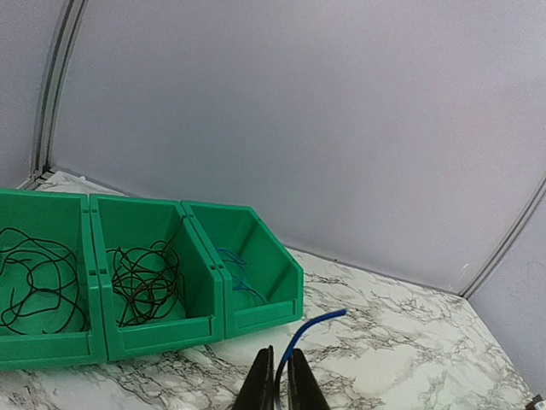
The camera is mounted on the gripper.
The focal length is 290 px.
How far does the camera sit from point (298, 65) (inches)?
It's 16.6 in away.
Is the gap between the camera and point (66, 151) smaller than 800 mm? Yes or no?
yes
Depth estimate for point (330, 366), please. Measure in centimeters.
Maybe 33.6 cm.
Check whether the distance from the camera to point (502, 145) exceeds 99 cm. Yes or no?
no
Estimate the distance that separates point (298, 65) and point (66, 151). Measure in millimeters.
approx 444 mm
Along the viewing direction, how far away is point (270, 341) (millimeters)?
Its depth is about 337 mm.
